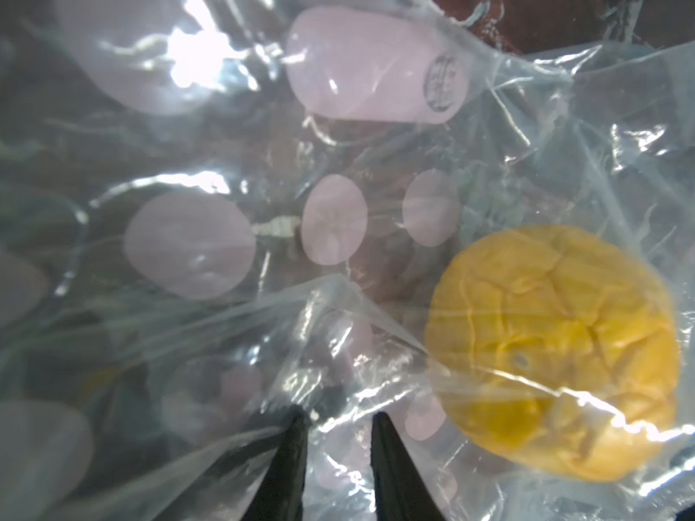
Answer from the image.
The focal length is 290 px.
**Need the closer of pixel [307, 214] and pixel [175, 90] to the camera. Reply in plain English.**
The closer one is pixel [175, 90].

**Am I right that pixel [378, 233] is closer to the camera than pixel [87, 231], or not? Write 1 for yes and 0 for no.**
0

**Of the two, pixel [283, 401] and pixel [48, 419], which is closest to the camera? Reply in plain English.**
That would be pixel [48, 419].

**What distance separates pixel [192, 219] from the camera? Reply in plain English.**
It's 7.2 centimetres away.

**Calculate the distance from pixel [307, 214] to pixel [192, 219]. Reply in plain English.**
About 3.1 centimetres.

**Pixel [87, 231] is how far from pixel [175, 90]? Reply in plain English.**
Estimated: 3.6 centimetres.

